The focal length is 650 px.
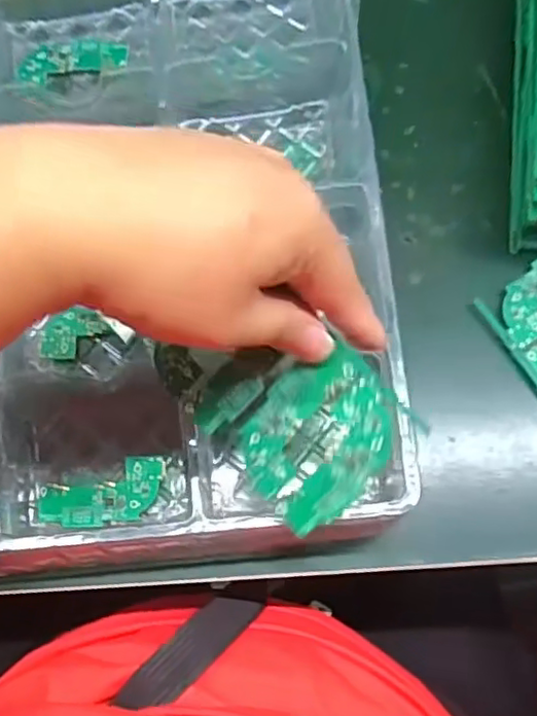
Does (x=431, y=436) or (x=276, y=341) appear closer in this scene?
(x=276, y=341)

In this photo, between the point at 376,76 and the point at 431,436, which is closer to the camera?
the point at 431,436

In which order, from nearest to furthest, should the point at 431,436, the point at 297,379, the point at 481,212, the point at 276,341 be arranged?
the point at 276,341 < the point at 297,379 < the point at 431,436 < the point at 481,212

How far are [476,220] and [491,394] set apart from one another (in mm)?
91

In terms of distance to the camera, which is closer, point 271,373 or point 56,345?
point 271,373

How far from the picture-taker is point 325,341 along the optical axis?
25.8cm

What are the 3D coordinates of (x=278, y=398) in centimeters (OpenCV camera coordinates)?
(0.3, 1.9, 27.0)

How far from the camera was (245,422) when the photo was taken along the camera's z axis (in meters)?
0.273

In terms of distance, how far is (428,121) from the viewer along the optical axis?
1.292ft

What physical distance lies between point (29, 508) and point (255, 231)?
0.589 ft

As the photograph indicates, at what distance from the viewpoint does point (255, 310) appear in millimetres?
225

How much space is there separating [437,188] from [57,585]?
28.7 cm

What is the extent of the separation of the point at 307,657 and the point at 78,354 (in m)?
0.198

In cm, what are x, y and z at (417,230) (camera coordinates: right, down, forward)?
(7.4, -6.1, 37.3)

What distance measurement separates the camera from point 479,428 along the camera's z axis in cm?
34.0

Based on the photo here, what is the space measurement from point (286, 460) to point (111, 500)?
92mm

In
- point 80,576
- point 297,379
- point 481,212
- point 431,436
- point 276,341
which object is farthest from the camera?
point 481,212

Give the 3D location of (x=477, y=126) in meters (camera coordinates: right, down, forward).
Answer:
(0.106, -0.115, 0.392)

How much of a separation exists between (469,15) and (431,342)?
18.7cm

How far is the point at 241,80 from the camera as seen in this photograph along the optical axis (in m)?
0.352

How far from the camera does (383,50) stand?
40.8 cm

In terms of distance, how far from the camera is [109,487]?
0.300m

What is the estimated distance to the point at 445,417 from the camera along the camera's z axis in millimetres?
342
